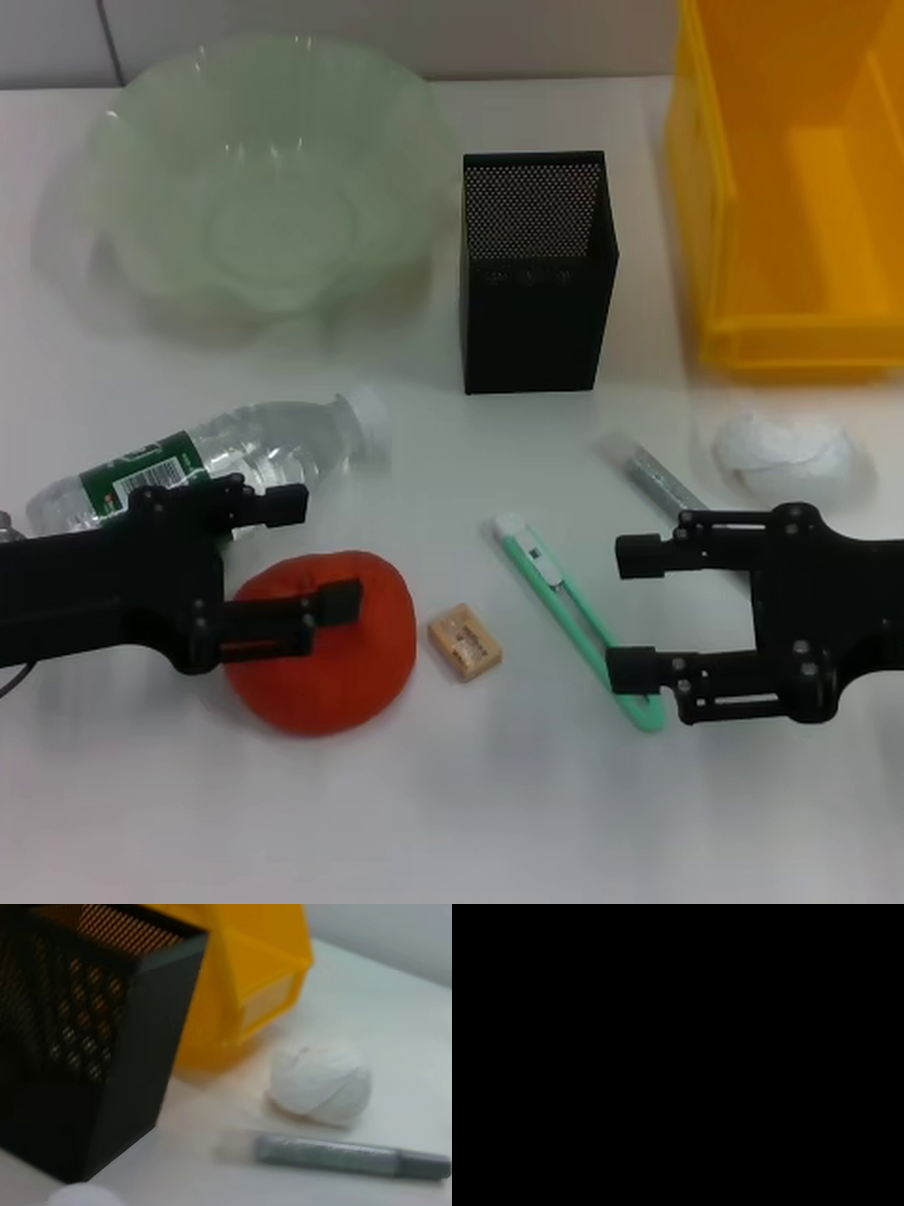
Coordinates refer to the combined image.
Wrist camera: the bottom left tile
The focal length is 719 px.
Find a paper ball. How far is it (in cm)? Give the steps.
Pixel: (322, 1081)
Edges: (270, 1070), (370, 1088)
Apparent span = √((370 − 270)² + (1088 − 1070)²) = 102 px
True span ≈ 5.8 cm
Depth = focal length × true span / apparent span = 719 × 5.8 / 102 = 40.9 cm
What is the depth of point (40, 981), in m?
0.295
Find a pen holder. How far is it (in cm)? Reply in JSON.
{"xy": [72, 1027], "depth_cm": 29.4}
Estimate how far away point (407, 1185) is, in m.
0.379
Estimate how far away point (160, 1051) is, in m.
0.333
